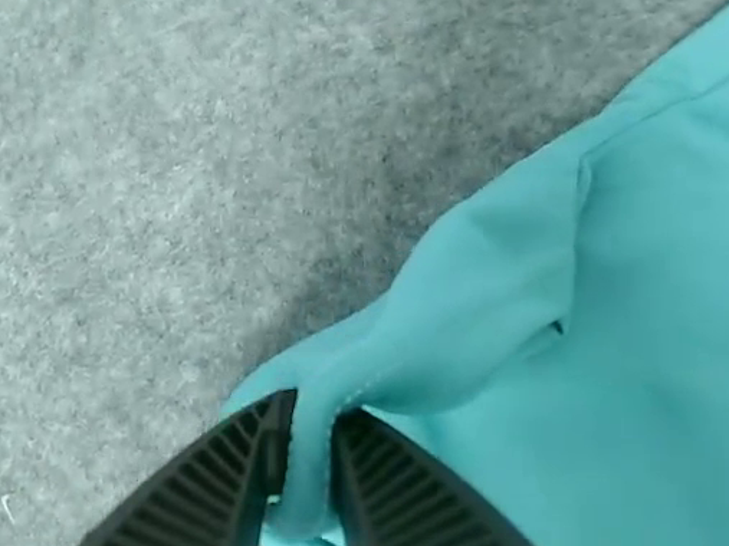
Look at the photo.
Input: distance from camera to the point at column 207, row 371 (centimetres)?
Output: 20.9
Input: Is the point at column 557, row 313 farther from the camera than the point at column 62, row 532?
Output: No.
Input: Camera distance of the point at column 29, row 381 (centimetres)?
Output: 22.2
